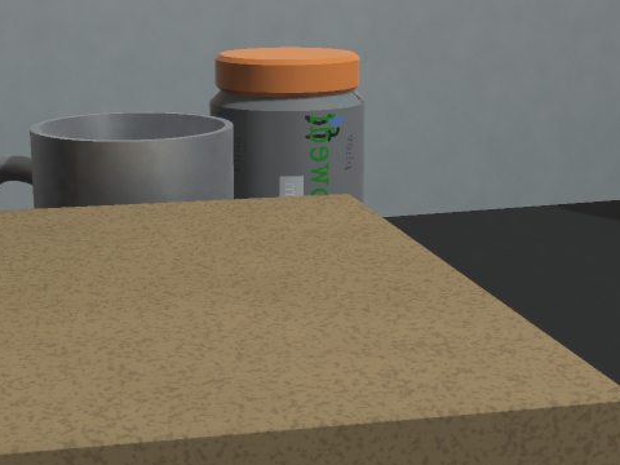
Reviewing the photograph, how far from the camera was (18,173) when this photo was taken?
0.49 metres

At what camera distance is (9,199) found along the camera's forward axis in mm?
2774

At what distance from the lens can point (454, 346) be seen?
27.6 cm

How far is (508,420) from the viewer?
0.24m

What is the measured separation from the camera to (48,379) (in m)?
0.25

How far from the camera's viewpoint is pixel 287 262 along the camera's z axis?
1.135 feet

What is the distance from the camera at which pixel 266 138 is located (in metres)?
0.52

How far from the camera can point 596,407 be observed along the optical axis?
245 mm

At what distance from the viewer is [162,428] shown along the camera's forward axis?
0.23m
